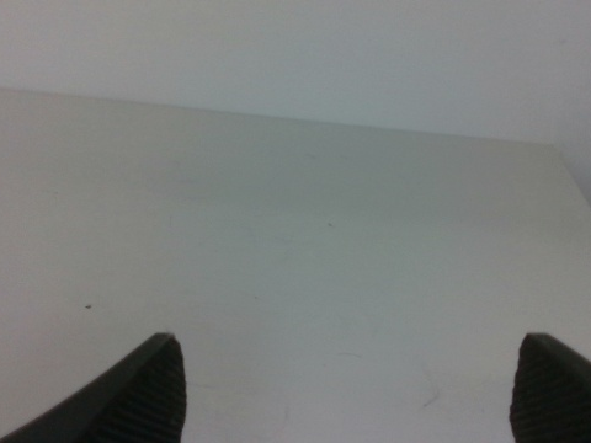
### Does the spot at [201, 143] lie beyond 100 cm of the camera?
nope

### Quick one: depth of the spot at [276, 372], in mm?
320 mm, roughly.

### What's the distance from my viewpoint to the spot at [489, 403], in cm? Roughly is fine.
31 cm.

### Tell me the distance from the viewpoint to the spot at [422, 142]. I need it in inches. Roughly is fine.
24 in from the camera.

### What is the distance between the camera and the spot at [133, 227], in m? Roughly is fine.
The depth is 0.44 m.

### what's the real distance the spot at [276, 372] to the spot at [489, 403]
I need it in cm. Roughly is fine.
12 cm or so.

